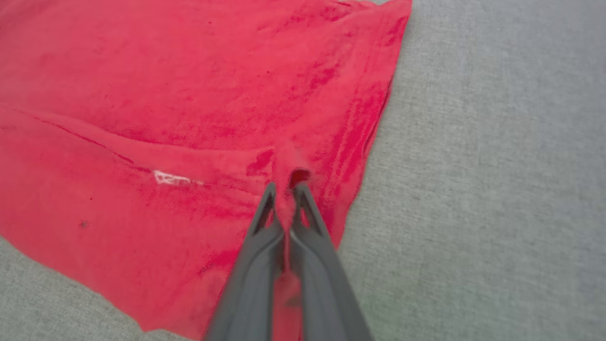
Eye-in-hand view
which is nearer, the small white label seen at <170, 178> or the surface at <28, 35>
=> Closer: the small white label seen at <170, 178>
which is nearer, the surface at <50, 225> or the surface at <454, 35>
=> Closer: the surface at <50, 225>
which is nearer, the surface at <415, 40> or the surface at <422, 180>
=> Closer: the surface at <422, 180>
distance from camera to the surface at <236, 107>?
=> That's 17.8 centimeters.
